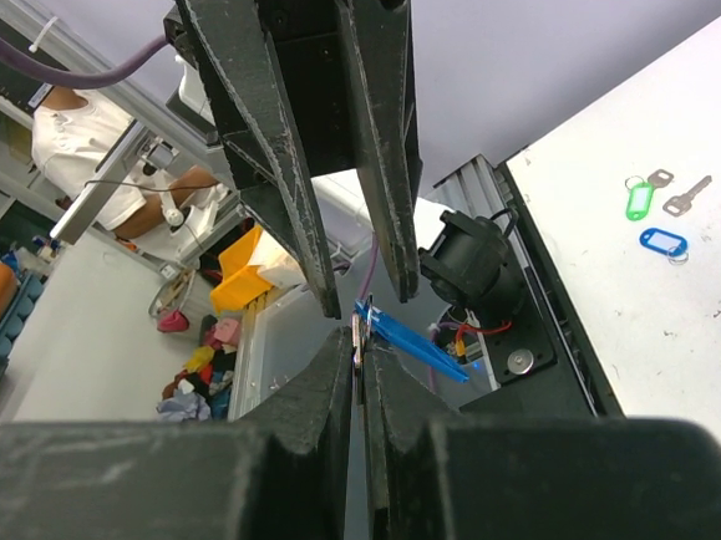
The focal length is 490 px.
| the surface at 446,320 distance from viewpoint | 63.3cm |
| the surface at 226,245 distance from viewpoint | 145.5cm |
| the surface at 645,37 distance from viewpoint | 66.6cm |
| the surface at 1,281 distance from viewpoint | 214.8cm |
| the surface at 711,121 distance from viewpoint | 52.6cm |
